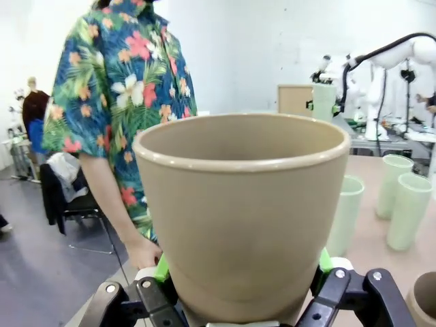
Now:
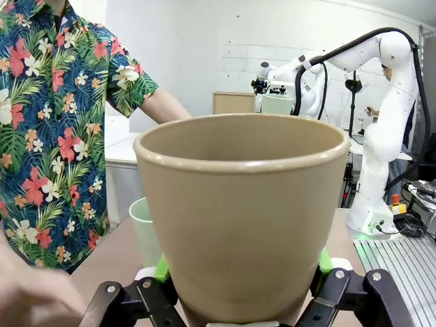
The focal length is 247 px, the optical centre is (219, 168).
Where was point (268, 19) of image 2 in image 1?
[314, 11]
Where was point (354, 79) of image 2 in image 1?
[407, 69]
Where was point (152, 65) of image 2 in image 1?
[211, 60]
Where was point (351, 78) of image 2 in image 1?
[405, 68]
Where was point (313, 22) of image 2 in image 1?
[358, 12]
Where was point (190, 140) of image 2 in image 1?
moved
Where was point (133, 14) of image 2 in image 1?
[190, 12]
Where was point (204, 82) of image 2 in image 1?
[258, 75]
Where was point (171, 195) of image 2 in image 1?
on the gripper
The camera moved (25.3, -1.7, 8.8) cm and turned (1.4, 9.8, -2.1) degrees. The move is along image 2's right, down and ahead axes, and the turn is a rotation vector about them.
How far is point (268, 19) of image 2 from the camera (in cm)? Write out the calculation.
Match in image 1: (314, 11)
Lens distortion: too large to triangulate
Depth ≈ 309.3 cm
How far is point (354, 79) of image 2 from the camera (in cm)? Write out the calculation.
Match in image 1: (407, 69)
Lens distortion: too large to triangulate
Depth ≈ 182.4 cm
